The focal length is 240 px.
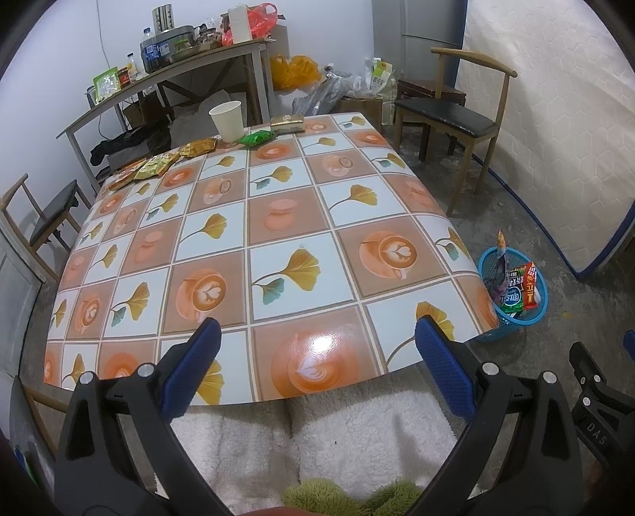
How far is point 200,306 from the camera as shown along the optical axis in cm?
21.6

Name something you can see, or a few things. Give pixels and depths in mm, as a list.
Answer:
- table [278,222]: 287 mm

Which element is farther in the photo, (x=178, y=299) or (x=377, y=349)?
(x=178, y=299)

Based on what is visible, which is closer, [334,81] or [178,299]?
[178,299]

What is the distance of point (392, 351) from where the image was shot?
6.98 inches

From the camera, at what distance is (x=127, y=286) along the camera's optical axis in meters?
0.238

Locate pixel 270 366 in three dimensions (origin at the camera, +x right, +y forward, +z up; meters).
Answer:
(-0.039, 0.176, -0.090)

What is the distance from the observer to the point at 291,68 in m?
1.430

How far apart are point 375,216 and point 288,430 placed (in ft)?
0.831

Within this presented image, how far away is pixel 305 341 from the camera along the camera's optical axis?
7.44 inches

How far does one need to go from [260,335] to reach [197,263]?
0.122 meters

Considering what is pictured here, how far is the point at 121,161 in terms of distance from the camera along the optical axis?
0.973m

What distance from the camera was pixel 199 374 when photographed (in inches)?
3.15

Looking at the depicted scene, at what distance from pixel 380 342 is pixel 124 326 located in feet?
0.892

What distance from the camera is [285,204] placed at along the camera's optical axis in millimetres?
311

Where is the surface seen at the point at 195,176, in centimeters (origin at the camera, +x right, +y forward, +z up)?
(-23.2, 40.0, 14.4)

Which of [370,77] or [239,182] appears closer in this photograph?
[239,182]

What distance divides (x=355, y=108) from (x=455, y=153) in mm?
736
